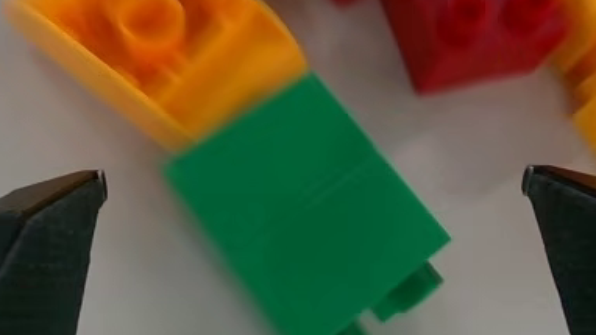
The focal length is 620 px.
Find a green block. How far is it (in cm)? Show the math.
Pixel: (314, 220)
Endpoints: (231, 124), (389, 317)
Size in the image = sqrt((389 - 231)^2 + (317 - 124)^2) = 249 px
True size: about 4.9 cm
Depth = focal length * true size / size in the image = 620 * 4.9 / 249 = 12.2 cm
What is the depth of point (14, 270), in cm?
6.9
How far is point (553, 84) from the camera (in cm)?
14.8
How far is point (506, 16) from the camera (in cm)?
13.6
